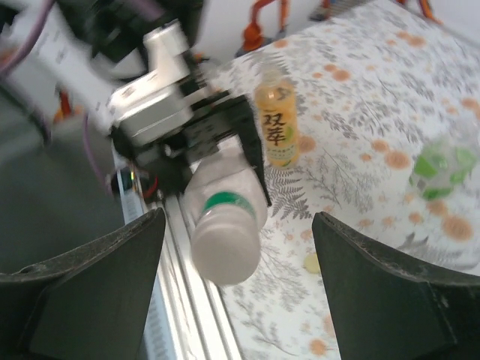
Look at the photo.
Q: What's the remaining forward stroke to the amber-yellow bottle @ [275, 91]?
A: Estimated 290mm.
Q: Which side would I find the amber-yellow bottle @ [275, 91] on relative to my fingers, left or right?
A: I'm going with right.
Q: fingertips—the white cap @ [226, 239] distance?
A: approx 18mm
